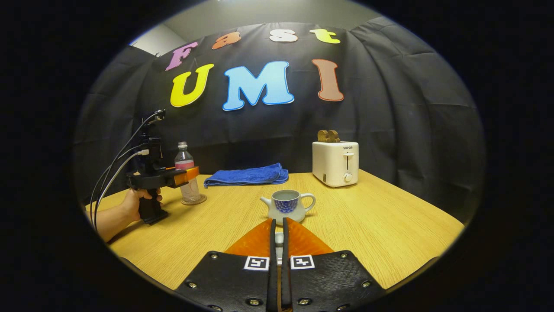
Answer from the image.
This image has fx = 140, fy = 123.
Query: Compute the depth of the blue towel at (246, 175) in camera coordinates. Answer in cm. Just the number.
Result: 55.8
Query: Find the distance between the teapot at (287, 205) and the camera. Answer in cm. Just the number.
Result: 24.7
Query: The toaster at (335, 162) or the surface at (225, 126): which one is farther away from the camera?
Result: surface at (225, 126)
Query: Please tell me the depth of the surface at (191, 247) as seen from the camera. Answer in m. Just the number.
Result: 0.160
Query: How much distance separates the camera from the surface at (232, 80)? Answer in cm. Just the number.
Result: 58.7
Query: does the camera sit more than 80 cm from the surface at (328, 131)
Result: No
